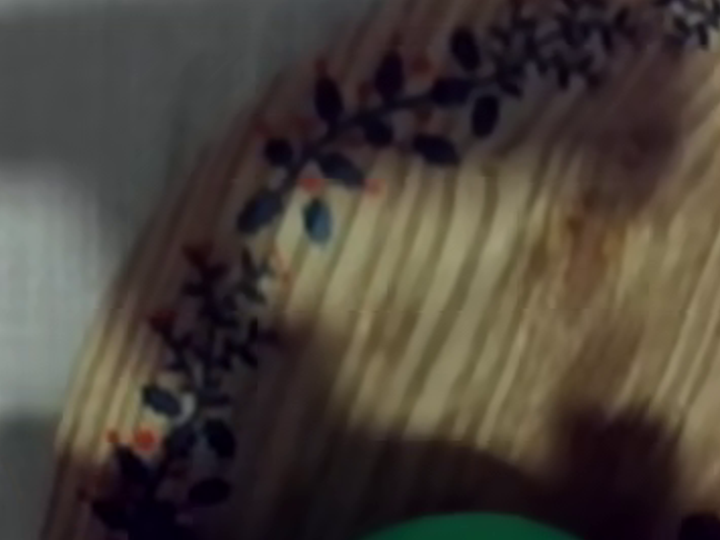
true distance the spot at (78, 68) to the spot at (656, 199) (cm) ... 11.6
viewer distance to the spot at (209, 356) (cm) ... 14.4
Distance (the spot at (654, 374), the spot at (193, 84)) (cm) ... 10.4
the spot at (242, 88) depth from viewpoint (cm) ... 14.7
distance from camera to the spot at (78, 68) (cm) ... 14.8
camera-to-spot at (656, 199) distance (cm) ... 13.9
